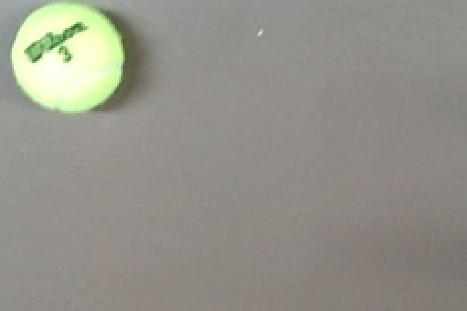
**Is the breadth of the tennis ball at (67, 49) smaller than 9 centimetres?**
Yes

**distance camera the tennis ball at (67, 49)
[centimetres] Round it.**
47 centimetres

